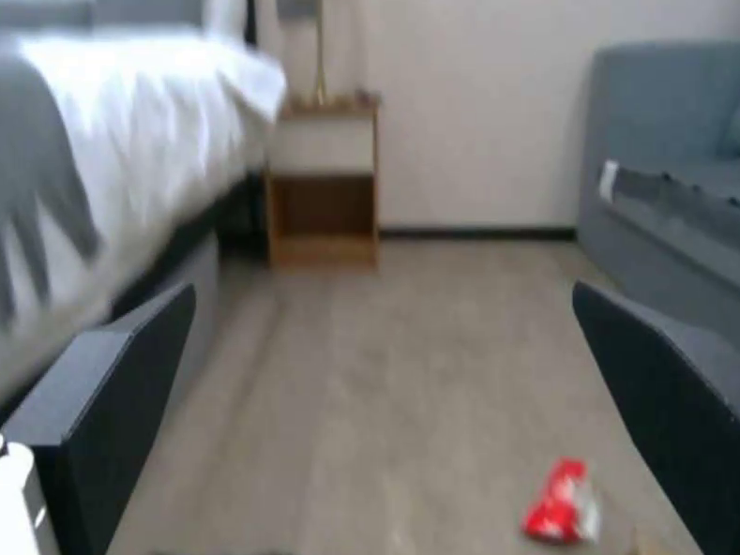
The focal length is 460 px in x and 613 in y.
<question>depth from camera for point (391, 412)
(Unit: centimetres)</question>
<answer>98.8 centimetres</answer>
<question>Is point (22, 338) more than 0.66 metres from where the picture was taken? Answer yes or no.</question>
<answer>no</answer>
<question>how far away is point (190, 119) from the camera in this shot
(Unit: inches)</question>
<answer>39.4 inches</answer>
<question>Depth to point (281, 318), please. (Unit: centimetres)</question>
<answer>136.0 centimetres</answer>
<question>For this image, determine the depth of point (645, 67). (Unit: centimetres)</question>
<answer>168.9 centimetres</answer>
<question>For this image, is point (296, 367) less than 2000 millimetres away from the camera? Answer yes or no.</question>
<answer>yes</answer>
